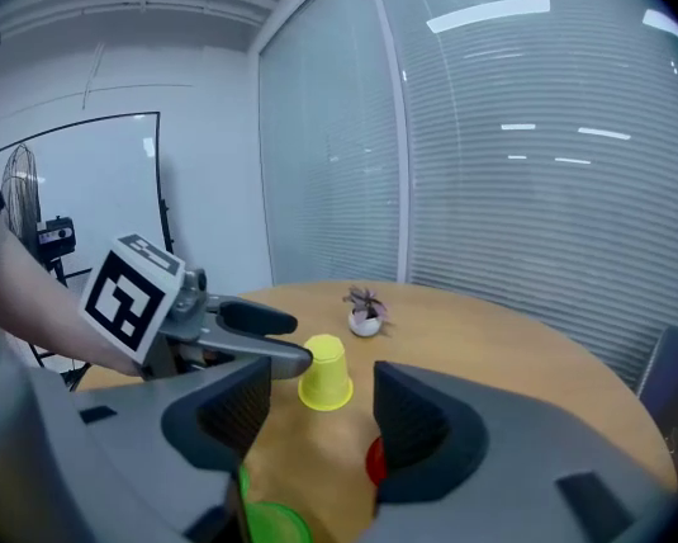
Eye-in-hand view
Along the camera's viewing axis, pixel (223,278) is 1306 mm out.
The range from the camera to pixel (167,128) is 826 mm.
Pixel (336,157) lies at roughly 753 mm from the camera.
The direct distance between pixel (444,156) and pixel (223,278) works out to 1502 mm.
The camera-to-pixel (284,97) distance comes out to 877 mm.
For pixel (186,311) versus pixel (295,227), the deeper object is pixel (295,227).
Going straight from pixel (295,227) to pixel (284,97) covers 827 mm.
